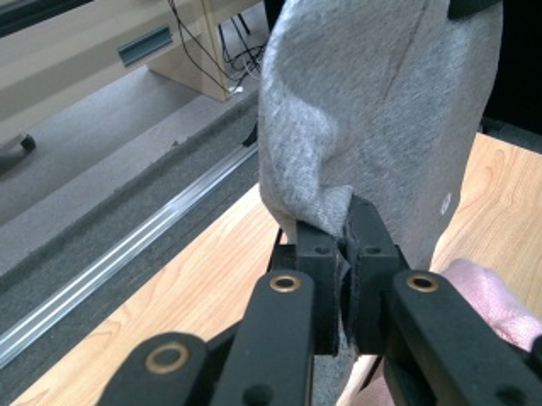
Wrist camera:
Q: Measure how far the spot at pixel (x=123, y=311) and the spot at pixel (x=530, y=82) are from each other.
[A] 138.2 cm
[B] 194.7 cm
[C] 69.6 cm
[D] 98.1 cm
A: [A] 138.2 cm
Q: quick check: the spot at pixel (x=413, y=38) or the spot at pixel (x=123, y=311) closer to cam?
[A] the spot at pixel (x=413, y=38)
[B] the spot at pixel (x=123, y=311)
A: [A] the spot at pixel (x=413, y=38)
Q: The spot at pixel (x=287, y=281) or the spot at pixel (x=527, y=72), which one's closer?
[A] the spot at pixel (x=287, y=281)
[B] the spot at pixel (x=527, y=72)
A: [A] the spot at pixel (x=287, y=281)
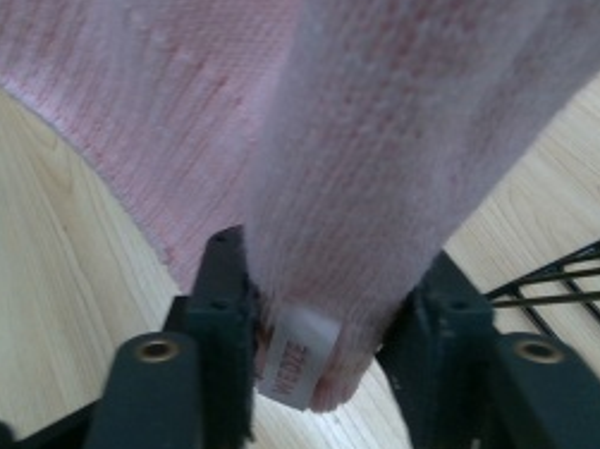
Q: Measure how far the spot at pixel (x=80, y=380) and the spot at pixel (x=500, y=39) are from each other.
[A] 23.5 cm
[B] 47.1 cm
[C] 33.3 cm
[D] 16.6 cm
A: [A] 23.5 cm
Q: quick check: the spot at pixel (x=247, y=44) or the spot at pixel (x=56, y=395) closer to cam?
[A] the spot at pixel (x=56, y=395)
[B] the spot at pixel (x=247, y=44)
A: [B] the spot at pixel (x=247, y=44)
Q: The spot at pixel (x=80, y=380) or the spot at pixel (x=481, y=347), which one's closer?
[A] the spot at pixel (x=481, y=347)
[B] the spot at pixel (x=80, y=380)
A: [A] the spot at pixel (x=481, y=347)
